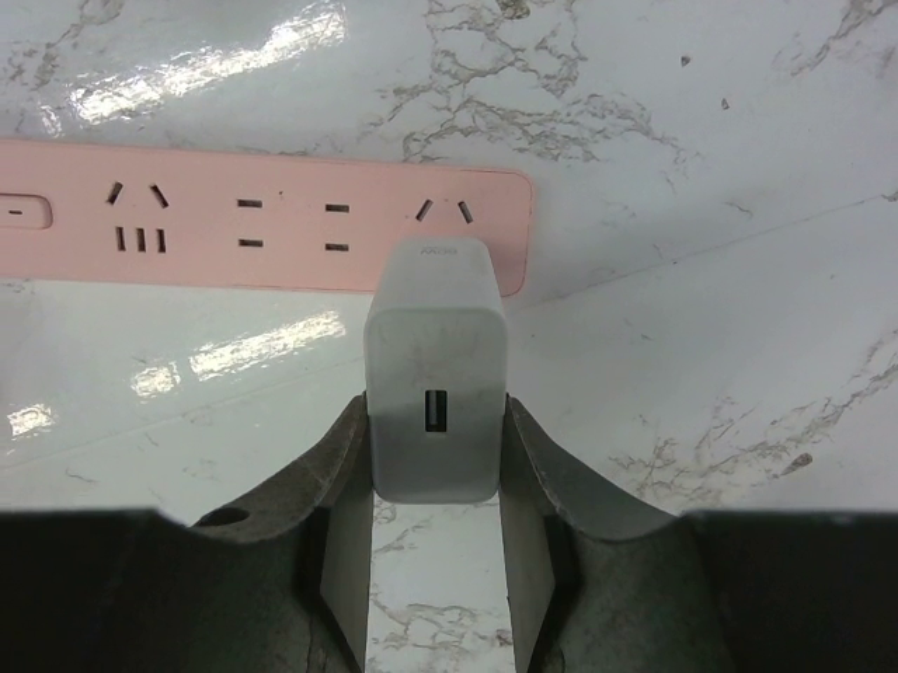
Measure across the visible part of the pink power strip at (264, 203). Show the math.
True size ≈ 4.2 cm
Opposite edges: (259, 286), (267, 156)
Size in pixels = √((267 − 259)² + (286 − 156)²) = 130 px
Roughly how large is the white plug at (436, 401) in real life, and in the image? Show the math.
True size ≈ 7.3 cm
Opposite edges: (436, 239), (436, 502)
Size in pixels = 502 − 239 = 263 px
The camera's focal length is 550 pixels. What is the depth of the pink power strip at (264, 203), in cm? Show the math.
Depth = focal length × true size / size in pixels = 550 × 4.2 / 130 = 17.8 cm
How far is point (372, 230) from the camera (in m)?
0.180
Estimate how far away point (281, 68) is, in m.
0.190
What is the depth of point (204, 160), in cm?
17.2
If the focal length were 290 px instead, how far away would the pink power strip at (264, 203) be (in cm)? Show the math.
Depth = focal length × true size / size in pixels = 290 × 4.2 / 130 = 9.4 cm
